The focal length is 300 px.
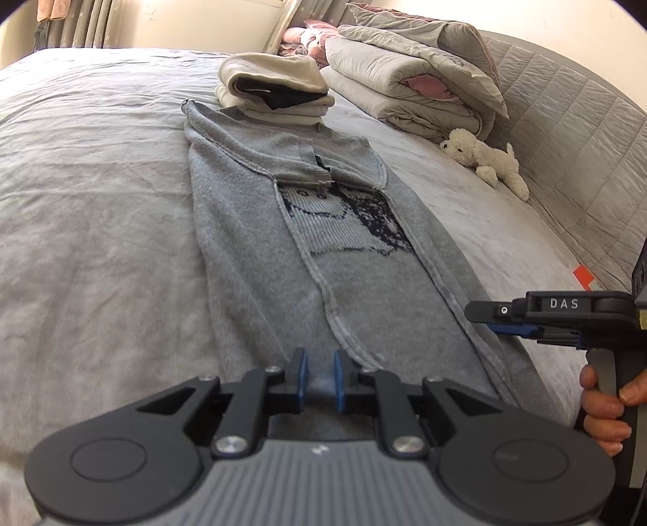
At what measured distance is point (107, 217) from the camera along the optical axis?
18.6 cm

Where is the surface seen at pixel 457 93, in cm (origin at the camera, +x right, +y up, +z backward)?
(45.4, 62.9, -76.9)

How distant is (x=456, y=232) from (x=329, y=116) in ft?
1.36

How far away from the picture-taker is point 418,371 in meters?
0.18

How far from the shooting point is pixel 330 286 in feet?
0.68

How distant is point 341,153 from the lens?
42.3 cm

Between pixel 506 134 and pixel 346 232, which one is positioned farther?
pixel 506 134

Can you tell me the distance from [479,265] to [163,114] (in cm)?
48.7

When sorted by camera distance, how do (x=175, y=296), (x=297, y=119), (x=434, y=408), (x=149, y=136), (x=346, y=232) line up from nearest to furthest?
(x=434, y=408) → (x=175, y=296) → (x=346, y=232) → (x=149, y=136) → (x=297, y=119)

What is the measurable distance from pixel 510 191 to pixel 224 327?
943 mm

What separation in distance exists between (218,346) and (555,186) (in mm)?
1078

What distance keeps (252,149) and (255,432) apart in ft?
0.98

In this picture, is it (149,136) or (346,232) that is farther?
(149,136)

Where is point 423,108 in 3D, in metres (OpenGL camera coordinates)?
(0.323, 0.546, -0.782)

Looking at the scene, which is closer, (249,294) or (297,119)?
(249,294)

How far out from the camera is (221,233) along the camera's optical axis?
0.20m

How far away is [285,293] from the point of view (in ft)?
0.60

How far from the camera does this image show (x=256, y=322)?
15.6 centimetres

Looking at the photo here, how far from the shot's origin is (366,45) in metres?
0.84

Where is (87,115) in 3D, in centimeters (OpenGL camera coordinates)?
(-34.1, 25.0, -29.2)

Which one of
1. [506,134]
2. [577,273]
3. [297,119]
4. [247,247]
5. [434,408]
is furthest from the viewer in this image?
[506,134]

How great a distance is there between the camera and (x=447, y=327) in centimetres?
22.7

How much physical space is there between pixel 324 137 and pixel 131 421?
1.632 feet
